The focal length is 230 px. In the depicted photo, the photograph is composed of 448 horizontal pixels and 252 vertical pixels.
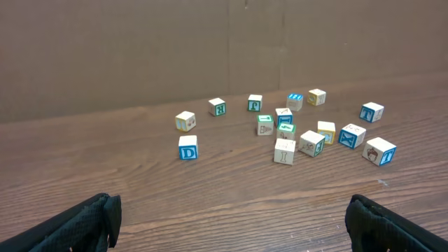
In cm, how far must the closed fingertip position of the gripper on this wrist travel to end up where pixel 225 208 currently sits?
22.0

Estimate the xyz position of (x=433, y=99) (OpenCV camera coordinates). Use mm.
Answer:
(519, -69, 559)

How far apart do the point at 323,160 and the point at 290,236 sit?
0.161m

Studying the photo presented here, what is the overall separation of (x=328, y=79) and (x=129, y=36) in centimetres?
55.1

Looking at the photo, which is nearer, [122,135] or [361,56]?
[122,135]

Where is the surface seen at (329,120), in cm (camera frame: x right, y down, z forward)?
(22.7, -1.3, 48.9)

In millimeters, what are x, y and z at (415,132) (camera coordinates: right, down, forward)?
(370, 10, 437)

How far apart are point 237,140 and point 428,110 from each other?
445mm

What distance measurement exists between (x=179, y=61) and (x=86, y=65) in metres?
0.215

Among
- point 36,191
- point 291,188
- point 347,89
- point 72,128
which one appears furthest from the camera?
point 347,89

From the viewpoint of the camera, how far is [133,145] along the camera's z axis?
44.7 centimetres

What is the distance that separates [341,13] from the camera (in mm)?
585

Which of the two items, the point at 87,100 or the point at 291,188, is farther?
the point at 87,100

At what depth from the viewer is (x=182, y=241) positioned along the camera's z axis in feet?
0.863

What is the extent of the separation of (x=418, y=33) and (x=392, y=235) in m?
0.847

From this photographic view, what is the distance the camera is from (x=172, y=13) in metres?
0.510

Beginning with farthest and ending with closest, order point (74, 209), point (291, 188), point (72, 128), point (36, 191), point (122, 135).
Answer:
point (72, 128), point (122, 135), point (36, 191), point (291, 188), point (74, 209)

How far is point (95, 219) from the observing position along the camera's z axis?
81 millimetres

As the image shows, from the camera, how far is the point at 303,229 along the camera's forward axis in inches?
10.59

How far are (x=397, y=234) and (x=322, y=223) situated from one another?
0.775 ft

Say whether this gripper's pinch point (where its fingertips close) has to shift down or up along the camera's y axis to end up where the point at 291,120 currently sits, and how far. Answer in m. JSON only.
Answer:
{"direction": "up", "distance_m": 0.046}

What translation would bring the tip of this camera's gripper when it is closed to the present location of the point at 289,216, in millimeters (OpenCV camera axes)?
(82, 79, 190)

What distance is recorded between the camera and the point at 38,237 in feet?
0.197

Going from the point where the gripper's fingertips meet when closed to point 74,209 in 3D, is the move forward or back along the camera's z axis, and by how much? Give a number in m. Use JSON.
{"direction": "back", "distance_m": 0.020}

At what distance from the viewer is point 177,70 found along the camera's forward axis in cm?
57.6

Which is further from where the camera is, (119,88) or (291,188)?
(119,88)

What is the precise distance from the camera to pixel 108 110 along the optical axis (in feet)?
1.944
